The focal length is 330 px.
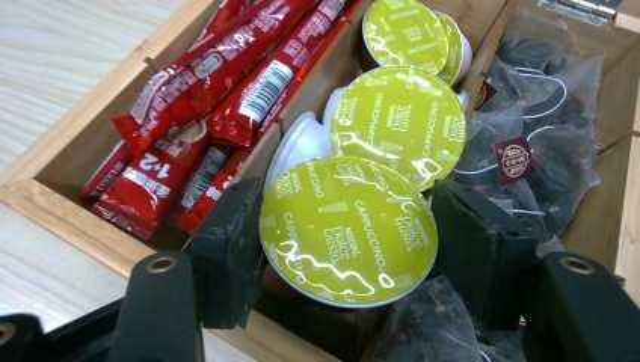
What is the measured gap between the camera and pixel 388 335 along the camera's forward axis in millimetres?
128

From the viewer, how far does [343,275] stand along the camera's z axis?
0.074 metres

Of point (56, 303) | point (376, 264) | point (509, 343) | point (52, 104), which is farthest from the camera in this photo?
point (52, 104)

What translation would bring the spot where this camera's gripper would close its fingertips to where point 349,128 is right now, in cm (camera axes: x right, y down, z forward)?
(0.3, -2.7, 1.8)

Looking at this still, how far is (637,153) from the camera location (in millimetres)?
139

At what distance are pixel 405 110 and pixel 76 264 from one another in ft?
0.639

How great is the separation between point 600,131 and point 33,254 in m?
0.313

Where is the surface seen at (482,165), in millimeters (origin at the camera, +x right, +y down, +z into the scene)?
(73, -7, 147)

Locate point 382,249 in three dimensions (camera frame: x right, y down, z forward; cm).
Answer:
(1.5, 1.6, 7.8)

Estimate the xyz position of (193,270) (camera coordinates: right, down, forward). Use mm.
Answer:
(-26, 19, 68)

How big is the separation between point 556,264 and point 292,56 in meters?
0.137

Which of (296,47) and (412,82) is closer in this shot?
(412,82)

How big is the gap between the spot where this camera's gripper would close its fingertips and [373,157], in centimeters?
2.5

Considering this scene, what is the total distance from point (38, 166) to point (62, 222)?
0.092 ft

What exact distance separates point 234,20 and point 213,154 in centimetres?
6.6

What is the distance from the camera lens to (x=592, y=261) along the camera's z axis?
2.50 inches

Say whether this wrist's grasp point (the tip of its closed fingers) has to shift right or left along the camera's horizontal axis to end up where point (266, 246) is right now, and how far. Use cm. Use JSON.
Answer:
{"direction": "left", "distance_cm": 2.2}

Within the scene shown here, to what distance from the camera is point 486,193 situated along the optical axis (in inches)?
5.89

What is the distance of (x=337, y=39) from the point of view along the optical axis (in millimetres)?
161

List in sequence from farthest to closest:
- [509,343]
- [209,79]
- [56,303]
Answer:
[56,303]
[209,79]
[509,343]

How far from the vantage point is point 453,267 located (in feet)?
0.278

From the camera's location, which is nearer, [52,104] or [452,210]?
[452,210]

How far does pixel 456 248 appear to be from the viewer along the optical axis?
0.083 metres

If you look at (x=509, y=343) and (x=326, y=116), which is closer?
(x=509, y=343)

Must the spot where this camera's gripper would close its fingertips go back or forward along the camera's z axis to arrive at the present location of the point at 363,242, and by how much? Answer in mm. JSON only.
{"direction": "back", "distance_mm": 33}

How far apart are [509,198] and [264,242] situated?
0.124 metres

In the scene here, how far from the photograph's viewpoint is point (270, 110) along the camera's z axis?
0.493 ft
